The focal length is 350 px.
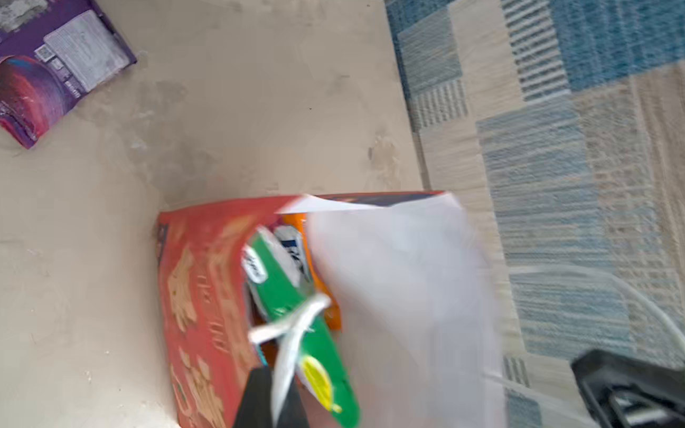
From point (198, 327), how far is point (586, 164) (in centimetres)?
61.7

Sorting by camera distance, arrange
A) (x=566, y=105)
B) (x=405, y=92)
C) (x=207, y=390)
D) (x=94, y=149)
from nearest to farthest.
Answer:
(x=207, y=390)
(x=94, y=149)
(x=566, y=105)
(x=405, y=92)

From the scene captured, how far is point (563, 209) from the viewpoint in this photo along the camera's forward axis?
0.65 meters

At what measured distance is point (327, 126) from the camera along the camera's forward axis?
0.57 metres

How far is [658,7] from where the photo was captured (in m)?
0.54

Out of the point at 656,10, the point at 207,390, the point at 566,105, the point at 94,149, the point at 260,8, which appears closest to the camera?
the point at 207,390

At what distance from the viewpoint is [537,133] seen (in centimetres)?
65.2

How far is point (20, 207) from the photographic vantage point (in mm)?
268

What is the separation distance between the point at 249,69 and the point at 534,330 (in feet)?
2.12

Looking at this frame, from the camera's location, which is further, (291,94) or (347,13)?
(347,13)

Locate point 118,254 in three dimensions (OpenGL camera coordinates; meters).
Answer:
(-0.228, -0.039, -0.326)

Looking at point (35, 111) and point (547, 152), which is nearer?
point (35, 111)

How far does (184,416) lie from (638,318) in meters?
0.64

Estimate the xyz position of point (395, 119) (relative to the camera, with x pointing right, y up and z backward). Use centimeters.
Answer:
(9.4, 17.4, -70.5)

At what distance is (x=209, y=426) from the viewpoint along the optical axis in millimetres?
271

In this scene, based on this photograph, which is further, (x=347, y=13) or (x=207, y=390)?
(x=347, y=13)

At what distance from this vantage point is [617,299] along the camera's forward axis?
63.4 cm

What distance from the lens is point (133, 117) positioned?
345 millimetres

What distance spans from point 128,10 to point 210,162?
0.614 ft

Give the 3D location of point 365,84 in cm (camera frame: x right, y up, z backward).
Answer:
(3.6, 22.3, -64.8)

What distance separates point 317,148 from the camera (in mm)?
546

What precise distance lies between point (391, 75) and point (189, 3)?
420 millimetres

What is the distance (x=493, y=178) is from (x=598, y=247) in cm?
17.4
